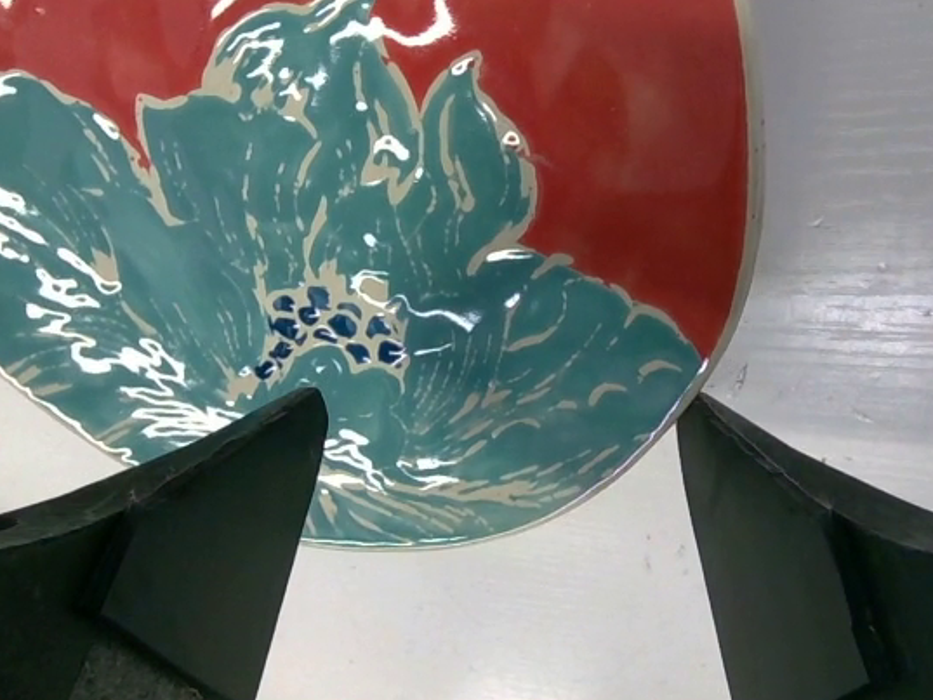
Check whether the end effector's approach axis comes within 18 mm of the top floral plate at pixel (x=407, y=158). no
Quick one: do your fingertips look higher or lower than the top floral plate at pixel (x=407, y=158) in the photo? lower
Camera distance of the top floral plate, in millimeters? 144 mm
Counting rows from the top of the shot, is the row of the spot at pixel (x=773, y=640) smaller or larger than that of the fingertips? larger
